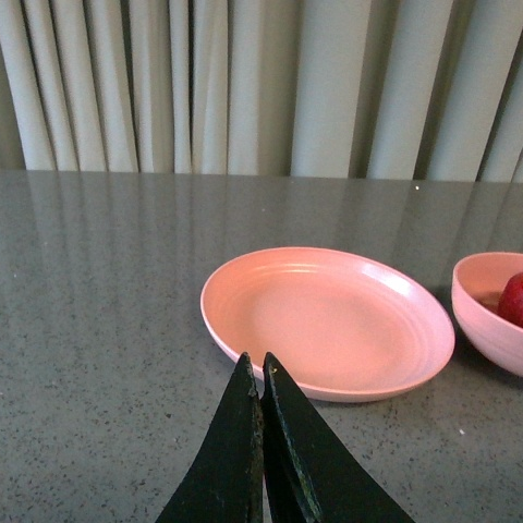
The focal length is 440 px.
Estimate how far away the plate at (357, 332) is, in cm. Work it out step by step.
Real size ≈ 18.8 cm
Edge pixels: (205, 283), (446, 363)
Size in the image = sqrt((446 - 205)^2 + (363 - 283)^2) = 254 px
Depth = focal length * real size / size in the image = 440 * 18.8 / 254 = 32.6 cm
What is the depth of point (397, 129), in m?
0.68
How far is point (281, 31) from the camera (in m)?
0.63
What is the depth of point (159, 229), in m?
0.54
